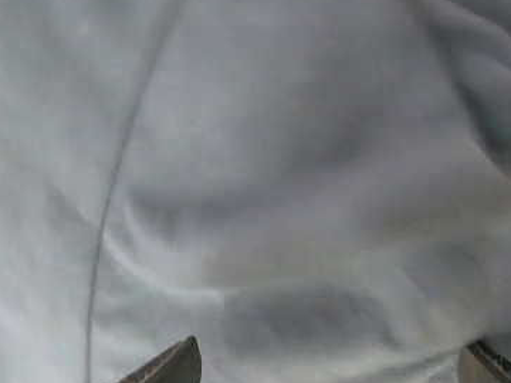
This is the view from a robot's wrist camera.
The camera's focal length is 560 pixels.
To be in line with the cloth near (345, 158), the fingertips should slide 0.5 centimeters right.
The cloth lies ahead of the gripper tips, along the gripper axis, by 2.4 centimeters.
